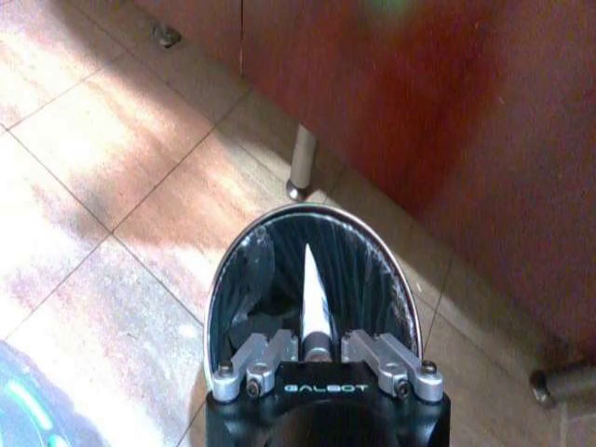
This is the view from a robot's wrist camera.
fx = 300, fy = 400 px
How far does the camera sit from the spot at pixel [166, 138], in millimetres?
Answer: The camera is 930 mm from the spot at pixel [166, 138].
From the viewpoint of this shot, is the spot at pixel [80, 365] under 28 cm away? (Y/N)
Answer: N
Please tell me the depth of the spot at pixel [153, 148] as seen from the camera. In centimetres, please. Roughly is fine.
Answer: Roughly 91 cm.
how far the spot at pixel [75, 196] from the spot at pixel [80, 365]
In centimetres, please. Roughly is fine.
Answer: 35 cm
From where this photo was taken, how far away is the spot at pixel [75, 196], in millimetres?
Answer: The spot at pixel [75, 196] sits about 818 mm away.
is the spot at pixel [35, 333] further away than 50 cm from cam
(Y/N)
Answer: Y
